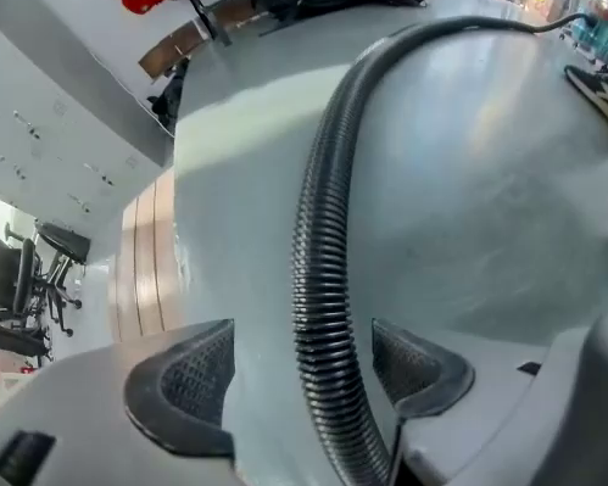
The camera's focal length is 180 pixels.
hose (x, y): <324, 278>
the surface at <228, 168> depth (from camera): 211 millimetres.
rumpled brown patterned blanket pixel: Can't see any rumpled brown patterned blanket.
the surface at <271, 247> range from camera: 169 millimetres.
